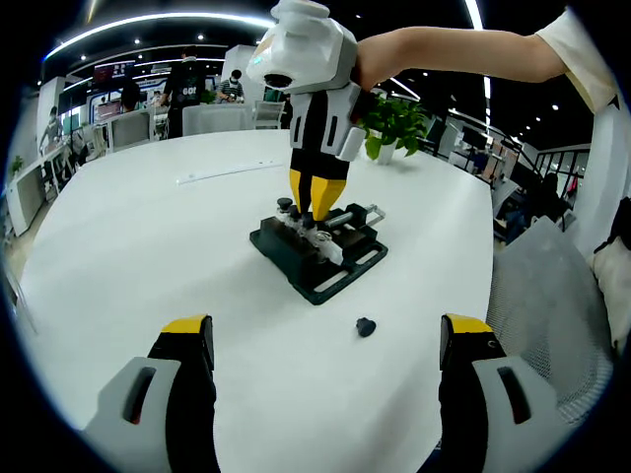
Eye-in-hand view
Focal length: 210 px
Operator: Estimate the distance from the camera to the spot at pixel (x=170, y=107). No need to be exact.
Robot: 1426 mm
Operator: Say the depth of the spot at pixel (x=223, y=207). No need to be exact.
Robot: 326 mm
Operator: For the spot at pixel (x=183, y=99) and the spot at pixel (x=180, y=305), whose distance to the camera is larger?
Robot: the spot at pixel (x=183, y=99)
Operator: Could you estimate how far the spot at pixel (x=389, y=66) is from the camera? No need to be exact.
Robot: 134 mm
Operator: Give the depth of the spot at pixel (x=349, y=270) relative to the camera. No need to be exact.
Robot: 252 mm
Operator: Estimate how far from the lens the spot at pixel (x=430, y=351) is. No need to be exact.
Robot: 167 mm
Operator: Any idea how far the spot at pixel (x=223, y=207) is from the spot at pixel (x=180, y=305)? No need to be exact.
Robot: 203 mm
